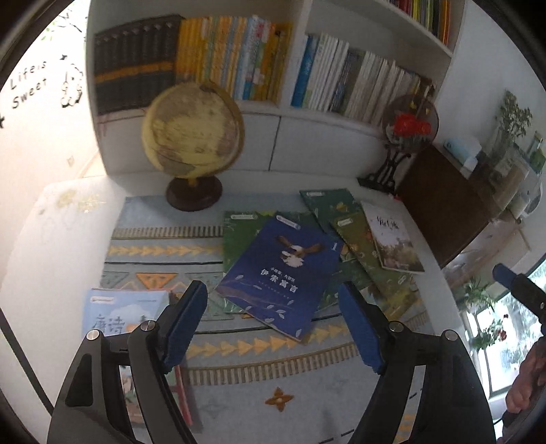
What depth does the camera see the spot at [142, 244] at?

approx. 36.4 centimeters

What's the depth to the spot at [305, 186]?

approx. 57.2 centimeters

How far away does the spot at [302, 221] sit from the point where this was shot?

approx. 47.2 centimeters

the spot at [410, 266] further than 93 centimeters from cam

nope

